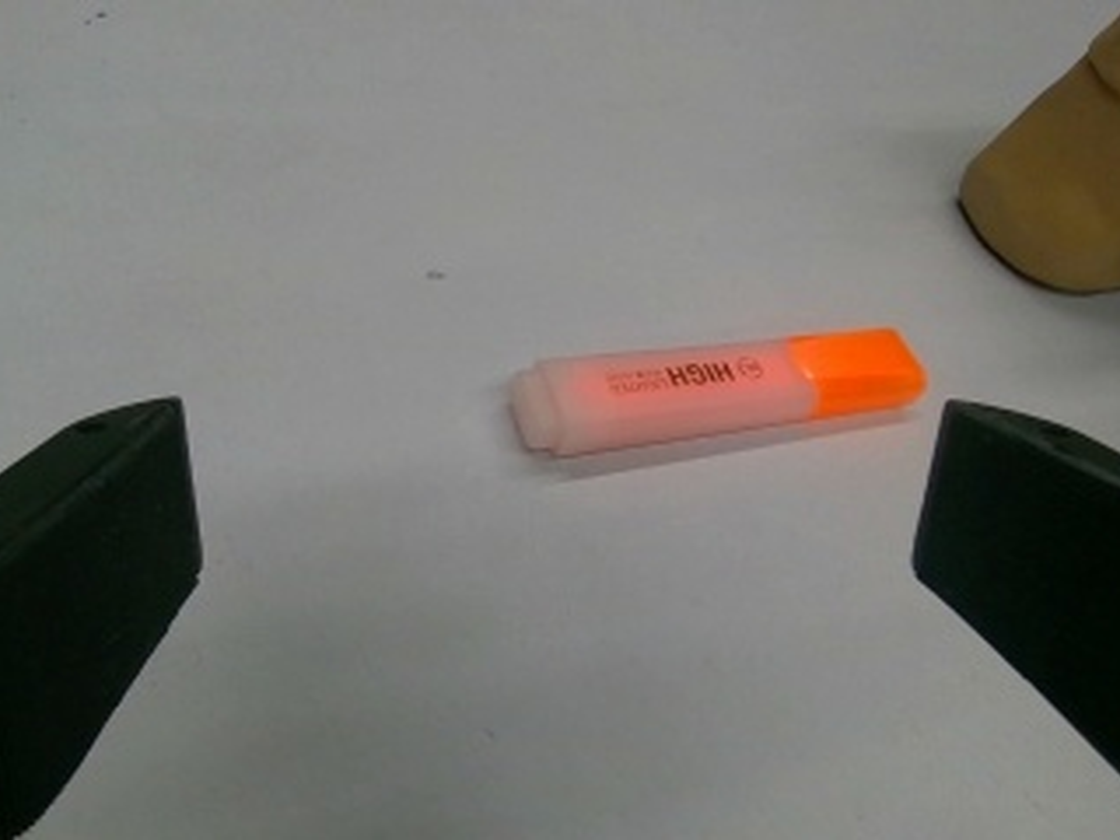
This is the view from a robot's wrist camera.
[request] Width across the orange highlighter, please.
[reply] 0.9in
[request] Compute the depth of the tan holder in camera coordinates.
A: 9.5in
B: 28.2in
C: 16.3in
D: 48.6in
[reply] A: 9.5in
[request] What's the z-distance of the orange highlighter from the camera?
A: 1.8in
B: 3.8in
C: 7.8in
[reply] C: 7.8in
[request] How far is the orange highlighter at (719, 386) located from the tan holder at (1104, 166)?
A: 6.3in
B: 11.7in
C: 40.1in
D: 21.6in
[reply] A: 6.3in
